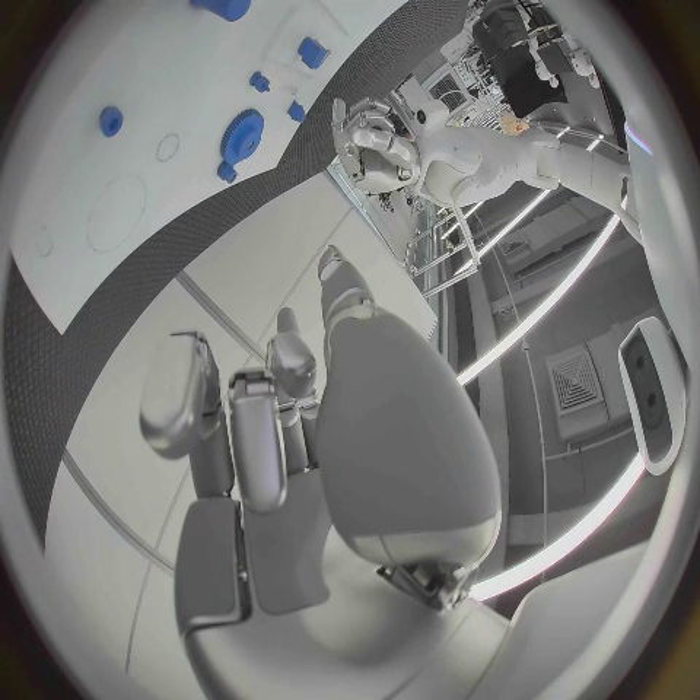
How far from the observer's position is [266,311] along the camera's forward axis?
3.244 feet

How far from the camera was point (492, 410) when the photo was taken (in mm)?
2006

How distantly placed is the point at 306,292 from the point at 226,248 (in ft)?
1.595

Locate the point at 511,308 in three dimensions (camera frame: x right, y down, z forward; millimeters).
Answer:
(2612, -525, 2412)

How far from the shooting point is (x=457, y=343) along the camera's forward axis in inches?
110.48

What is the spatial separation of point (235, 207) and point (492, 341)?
10.016 ft

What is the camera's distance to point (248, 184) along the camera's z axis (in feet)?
1.015

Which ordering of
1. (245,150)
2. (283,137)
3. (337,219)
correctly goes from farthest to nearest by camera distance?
(337,219)
(283,137)
(245,150)

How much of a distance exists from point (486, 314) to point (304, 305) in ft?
9.366

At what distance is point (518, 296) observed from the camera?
2.417 metres

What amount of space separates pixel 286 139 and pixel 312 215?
938mm

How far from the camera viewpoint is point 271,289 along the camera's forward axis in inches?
40.07

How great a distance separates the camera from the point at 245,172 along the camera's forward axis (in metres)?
0.261

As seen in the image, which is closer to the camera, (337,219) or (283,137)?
(283,137)

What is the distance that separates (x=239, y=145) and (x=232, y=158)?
20 millimetres

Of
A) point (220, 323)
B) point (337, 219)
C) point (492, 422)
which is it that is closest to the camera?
point (220, 323)

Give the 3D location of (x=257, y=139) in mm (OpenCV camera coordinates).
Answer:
(-111, -217, 183)

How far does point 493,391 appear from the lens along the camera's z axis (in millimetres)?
2089

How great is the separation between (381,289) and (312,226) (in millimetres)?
579

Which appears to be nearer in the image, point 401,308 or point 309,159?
point 309,159

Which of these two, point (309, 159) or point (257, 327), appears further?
point (257, 327)

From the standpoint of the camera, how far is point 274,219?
100.7cm

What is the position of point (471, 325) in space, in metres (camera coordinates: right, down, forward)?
(2.006, -0.306, 2.722)
